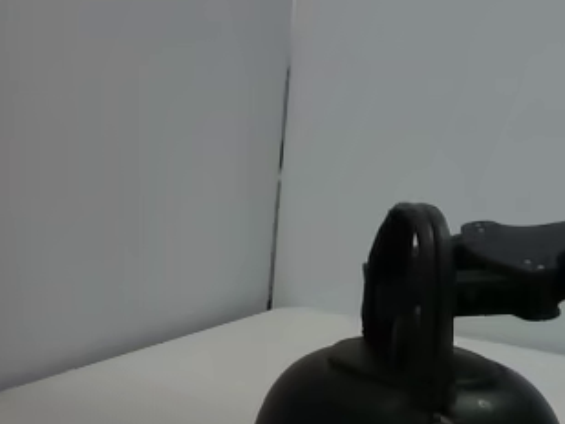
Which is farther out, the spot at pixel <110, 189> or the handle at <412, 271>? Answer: The spot at pixel <110, 189>.
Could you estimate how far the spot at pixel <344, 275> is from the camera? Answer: 98.3 centimeters.
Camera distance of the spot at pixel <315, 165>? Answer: 98.2 centimeters.
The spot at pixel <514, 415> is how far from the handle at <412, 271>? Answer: 7.1 centimeters.
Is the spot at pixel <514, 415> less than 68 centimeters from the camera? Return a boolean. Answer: True
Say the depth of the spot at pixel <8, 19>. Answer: 65.6 centimeters.
